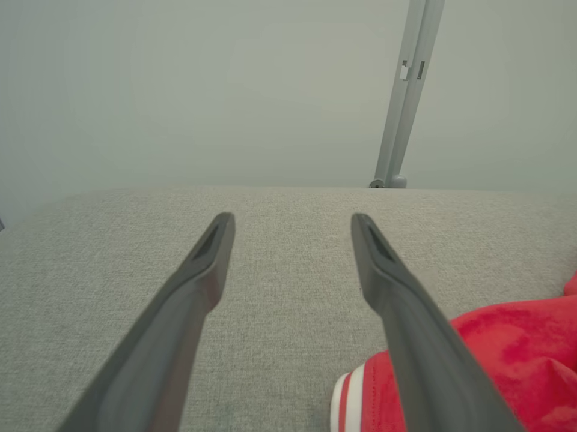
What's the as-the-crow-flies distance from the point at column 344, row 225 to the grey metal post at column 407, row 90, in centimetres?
45.1
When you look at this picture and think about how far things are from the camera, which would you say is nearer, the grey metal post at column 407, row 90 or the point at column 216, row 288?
point at column 216, row 288
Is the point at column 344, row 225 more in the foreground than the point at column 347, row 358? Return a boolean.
false
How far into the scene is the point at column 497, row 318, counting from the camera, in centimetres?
18.3
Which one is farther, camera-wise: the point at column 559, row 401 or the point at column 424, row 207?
point at column 424, row 207
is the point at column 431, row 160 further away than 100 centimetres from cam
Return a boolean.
false
